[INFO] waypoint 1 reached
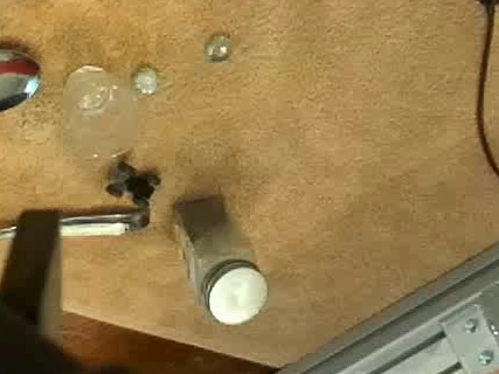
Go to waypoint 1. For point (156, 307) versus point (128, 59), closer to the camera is point (128, 59).
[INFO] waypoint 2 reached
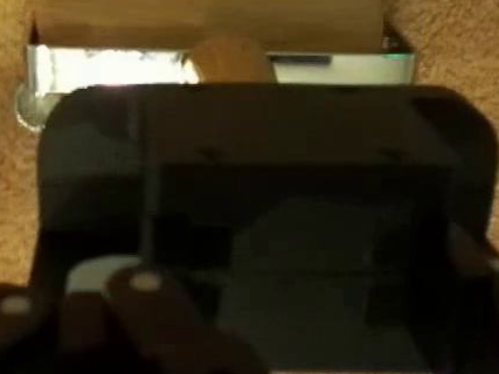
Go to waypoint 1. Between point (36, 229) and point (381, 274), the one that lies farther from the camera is point (381, 274).
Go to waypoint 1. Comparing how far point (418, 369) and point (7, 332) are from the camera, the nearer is point (7, 332).
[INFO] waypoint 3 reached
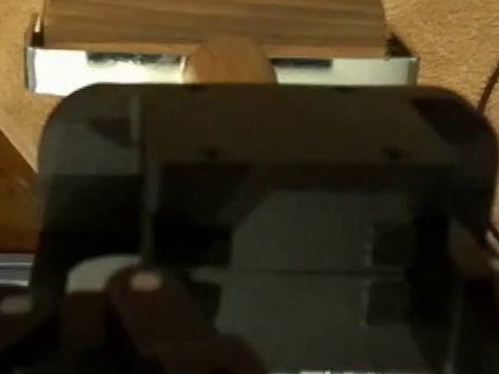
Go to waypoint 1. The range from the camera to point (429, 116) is 687 millimeters.
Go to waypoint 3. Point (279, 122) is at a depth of 170 millimeters.
